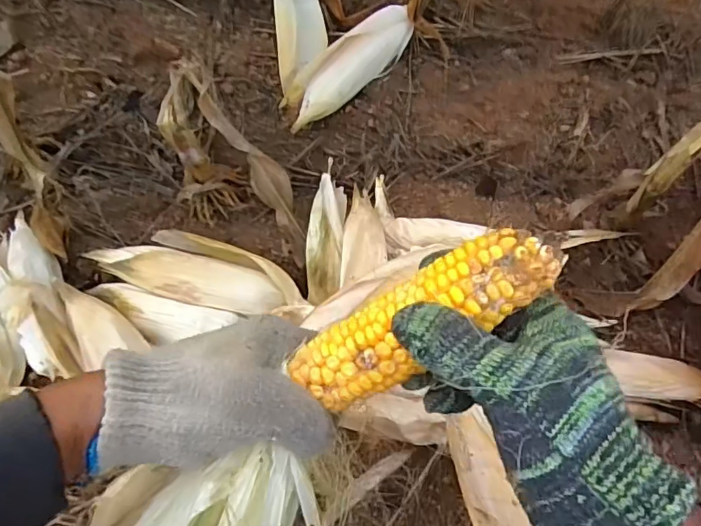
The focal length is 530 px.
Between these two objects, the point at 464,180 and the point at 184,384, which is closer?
the point at 184,384

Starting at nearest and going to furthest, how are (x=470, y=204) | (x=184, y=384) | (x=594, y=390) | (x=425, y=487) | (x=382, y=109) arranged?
(x=594, y=390)
(x=184, y=384)
(x=425, y=487)
(x=470, y=204)
(x=382, y=109)

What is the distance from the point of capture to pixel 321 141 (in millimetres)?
866

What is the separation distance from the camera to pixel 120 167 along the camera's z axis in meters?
0.861

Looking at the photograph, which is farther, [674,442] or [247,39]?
[247,39]

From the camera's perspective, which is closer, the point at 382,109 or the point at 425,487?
the point at 425,487

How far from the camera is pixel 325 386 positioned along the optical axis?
26.2 cm

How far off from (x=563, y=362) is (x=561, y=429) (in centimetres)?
3.0

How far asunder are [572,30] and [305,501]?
928 mm

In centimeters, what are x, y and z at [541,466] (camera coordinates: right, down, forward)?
(7.5, 7.9, 20.5)

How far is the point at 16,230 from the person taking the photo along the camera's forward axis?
796mm

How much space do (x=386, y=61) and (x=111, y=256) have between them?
1.700ft

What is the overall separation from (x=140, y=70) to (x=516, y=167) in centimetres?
64.7

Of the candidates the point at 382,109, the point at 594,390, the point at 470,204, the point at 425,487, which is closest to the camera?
the point at 594,390

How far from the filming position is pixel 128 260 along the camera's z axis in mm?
731

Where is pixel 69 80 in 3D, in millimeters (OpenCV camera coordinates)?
(-475, -309, 917)

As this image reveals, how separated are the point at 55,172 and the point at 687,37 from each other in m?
1.019

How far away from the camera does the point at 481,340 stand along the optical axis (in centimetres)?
22.5

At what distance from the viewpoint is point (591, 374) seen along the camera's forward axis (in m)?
0.221

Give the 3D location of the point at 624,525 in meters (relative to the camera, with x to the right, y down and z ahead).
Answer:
(0.104, 0.100, 0.198)

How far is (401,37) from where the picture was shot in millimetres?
867

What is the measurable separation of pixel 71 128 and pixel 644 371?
3.034ft

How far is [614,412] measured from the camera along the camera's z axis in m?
0.214
